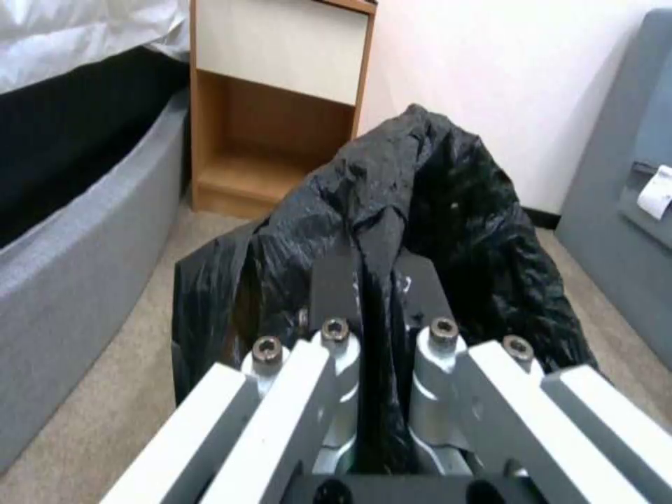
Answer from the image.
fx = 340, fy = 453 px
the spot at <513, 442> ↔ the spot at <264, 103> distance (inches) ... 44.6
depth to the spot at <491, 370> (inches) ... 2.9
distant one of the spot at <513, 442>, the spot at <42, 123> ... spot at <42, 123>
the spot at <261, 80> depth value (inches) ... 30.7
